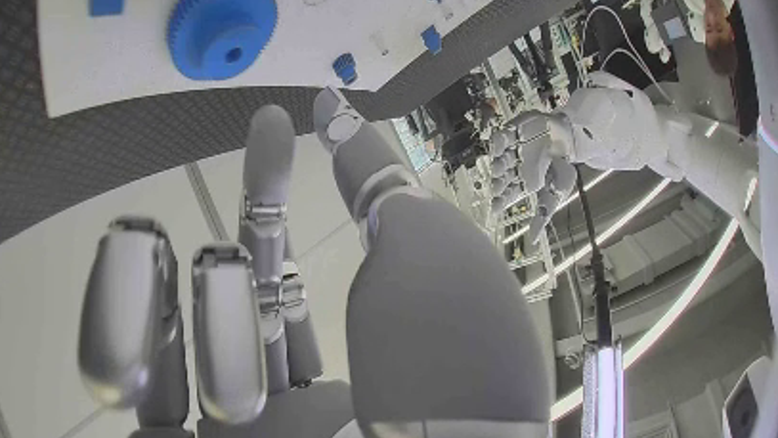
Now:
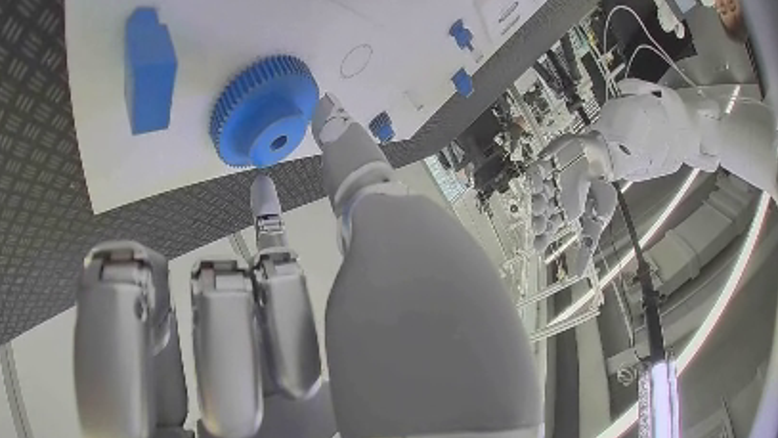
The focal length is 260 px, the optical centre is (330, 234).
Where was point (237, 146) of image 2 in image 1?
[192, 54]
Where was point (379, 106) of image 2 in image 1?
[343, 45]
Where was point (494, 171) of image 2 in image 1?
[462, 145]
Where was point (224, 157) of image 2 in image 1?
[179, 66]
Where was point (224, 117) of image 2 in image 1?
[180, 22]
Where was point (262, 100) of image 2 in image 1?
[218, 8]
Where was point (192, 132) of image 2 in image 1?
[148, 37]
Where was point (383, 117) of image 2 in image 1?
[346, 57]
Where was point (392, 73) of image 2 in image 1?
[357, 11]
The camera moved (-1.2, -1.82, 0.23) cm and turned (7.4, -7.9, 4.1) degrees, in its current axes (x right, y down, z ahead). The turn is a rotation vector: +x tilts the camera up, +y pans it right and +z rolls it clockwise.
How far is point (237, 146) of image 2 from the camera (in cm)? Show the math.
Same point in image 1: (192, 54)
Lens distortion: too large to triangulate
Estimated depth ≈ 12.2 cm
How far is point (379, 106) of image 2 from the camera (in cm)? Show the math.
Same point in image 1: (343, 45)
Lens distortion: too large to triangulate
Estimated depth ≈ 22.6 cm
